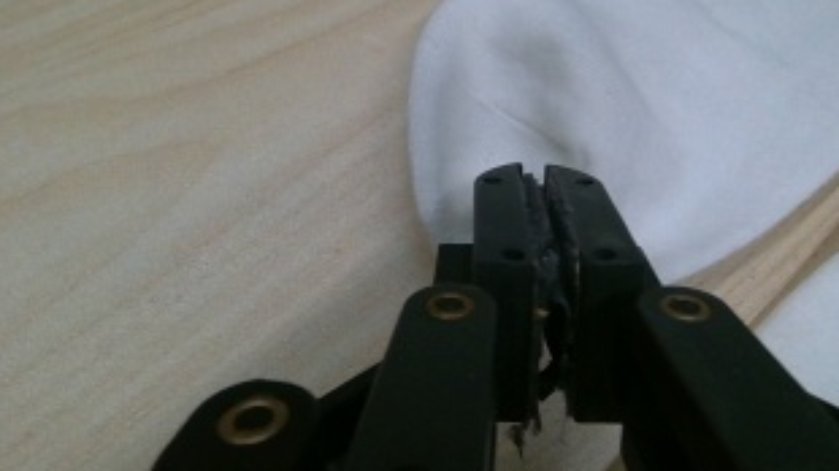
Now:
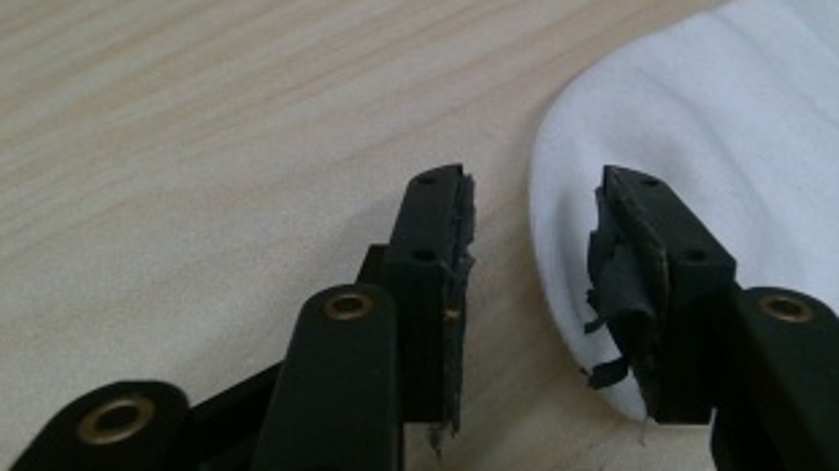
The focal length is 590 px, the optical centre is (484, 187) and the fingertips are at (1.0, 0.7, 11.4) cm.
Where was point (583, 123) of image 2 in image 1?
[469, 22]
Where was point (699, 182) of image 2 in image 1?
[576, 82]
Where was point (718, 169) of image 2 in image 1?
[600, 69]
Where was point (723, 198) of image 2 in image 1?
[598, 96]
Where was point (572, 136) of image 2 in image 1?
[457, 35]
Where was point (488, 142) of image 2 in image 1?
[374, 55]
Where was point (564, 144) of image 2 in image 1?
[447, 42]
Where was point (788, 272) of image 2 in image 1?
[664, 169]
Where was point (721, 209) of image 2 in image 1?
[593, 106]
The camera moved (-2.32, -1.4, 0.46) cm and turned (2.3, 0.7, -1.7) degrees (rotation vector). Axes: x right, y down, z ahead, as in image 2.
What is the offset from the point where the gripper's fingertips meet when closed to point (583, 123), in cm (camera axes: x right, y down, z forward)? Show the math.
Same point in image 1: (469, 22)
Lens distortion: small
Without the rotation = (469, 22) rotated by (-2.3, -0.7, 1.7) degrees = (466, 47)
Disparity in x = 466 - 583 = -117 px
Pixels from centre = 466 - 484 = -18 px
Depth = (focal length × move right - pixels from centre × move ahead) / disparity = (590 × (-2.32) - (-18) × 0.46) / (-117) = (-1368.8 - (-8.28)) / (-117) = -1360.52 / (-117) = 11.6 cm
Right of the camera = (x - centre x) × depth / focal length = (583 - 484) × 11.6 / 590 = 1.9 cm
Down from the camera = (y - centre y) × depth / focal length = (123 - 187) × 11.6 / 590 = -1.3 cm
Offset = (right, down, depth) - fingertips = (1.9, -1.3, 11.6) - (1.0, 0.7, 11.4) = (0.9, -2.0, 0.2) cm
Between the fingers? no
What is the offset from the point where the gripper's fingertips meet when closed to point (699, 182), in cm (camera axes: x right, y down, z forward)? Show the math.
Same point in image 1: (576, 82)
Lens distortion: small
Without the rotation = (576, 82) rotated by (-2.3, -0.7, 1.7) degrees = (571, 109)
Disparity in x = 571 - 699 = -128 px
Pixels from centre = 571 - 484 = 87 px
Depth = (focal length × move right - pixels from centre × move ahead) / disparity = (590 × (-2.32) - 87 × 0.46) / (-128) = (-1368.8 - 40.02) / (-128) = -1408.82 / (-128) = 11.0 cm
Right of the camera = (x - centre x) × depth / focal length = (699 - 484) × 11.0 / 590 = 4.0 cm
Down from the camera = (y - centre y) × depth / focal length = (182 - 187) × 11.0 / 590 = -0.1 cm
Offset = (right, down, depth) - fingertips = (4.0, -0.1, 11.0) - (1.0, 0.7, 11.4) = (3.0, -0.8, -0.4) cm
Between the fingers? maybe
